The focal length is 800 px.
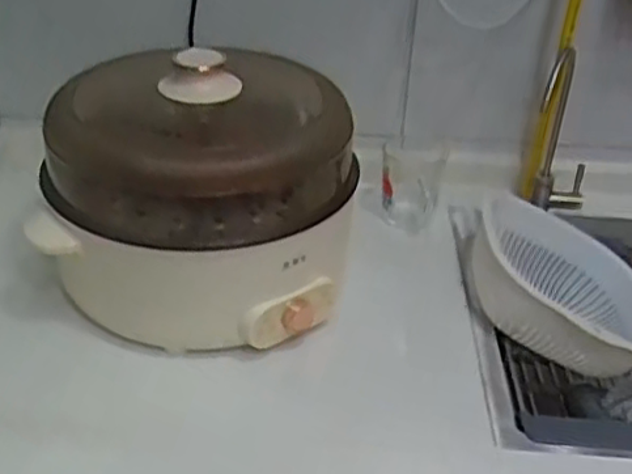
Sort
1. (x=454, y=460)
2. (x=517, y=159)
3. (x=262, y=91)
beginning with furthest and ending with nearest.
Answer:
1. (x=517, y=159)
2. (x=262, y=91)
3. (x=454, y=460)

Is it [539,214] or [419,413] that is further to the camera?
[539,214]

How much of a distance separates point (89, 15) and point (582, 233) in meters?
0.791

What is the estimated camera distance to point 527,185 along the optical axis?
1193mm

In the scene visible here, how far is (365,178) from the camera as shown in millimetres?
1195

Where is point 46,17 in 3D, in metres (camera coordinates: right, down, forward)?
(-0.416, -0.338, 1.225)

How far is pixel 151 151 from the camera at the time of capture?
79.2cm

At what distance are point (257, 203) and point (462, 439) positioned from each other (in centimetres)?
32.1

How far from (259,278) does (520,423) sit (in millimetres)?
303

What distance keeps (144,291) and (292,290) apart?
156 mm

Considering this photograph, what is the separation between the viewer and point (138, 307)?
852mm

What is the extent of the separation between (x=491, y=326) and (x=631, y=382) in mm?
161

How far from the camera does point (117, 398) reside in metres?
0.838

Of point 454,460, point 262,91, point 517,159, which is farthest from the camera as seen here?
point 517,159

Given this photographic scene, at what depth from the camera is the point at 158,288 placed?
32.59 inches

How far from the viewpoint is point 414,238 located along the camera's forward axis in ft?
3.764

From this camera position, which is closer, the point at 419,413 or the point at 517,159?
the point at 419,413

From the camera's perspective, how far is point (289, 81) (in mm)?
1003

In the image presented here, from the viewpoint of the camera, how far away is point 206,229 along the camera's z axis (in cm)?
83.5

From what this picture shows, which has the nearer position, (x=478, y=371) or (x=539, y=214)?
(x=478, y=371)

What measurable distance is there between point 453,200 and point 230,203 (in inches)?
21.94

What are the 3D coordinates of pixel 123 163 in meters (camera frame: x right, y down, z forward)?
(-0.197, -0.076, 0.814)

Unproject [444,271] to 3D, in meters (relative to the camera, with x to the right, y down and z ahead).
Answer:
(0.175, 0.047, 1.101)
